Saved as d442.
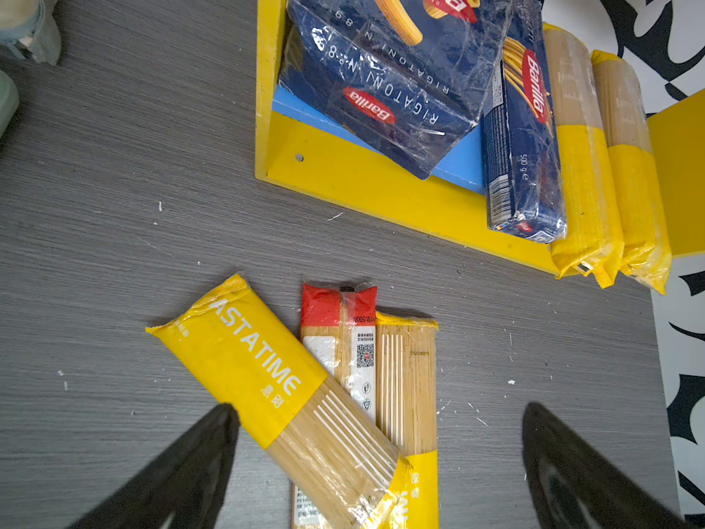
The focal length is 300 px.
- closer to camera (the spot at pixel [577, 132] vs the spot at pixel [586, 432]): The spot at pixel [577, 132].
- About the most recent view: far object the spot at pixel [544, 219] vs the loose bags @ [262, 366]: The loose bags @ [262, 366].
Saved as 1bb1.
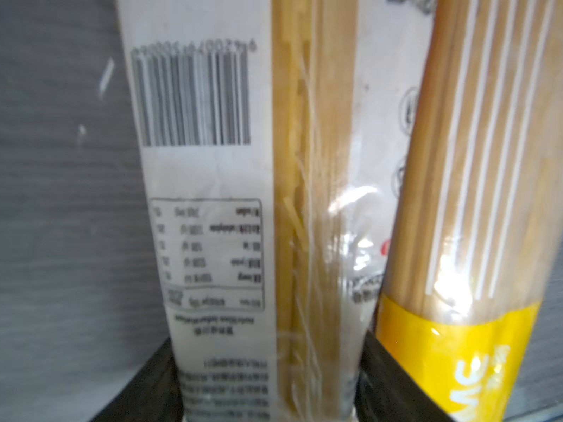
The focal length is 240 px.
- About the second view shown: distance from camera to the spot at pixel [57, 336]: 82 mm.
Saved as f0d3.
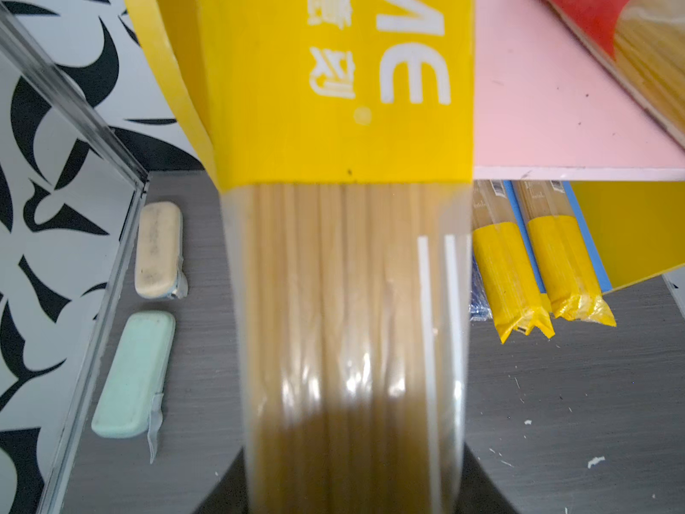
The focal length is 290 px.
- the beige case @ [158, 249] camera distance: 542 mm.
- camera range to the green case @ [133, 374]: 467 mm.
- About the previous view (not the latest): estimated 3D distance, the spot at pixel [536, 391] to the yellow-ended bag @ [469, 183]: 235 mm.
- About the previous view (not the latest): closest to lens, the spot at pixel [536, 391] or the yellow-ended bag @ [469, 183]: The yellow-ended bag @ [469, 183].
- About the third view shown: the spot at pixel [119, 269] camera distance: 630 mm.
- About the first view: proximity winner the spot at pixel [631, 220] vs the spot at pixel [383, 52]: The spot at pixel [383, 52].
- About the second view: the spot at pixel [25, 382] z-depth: 83 mm.
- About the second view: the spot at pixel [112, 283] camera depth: 82 mm.
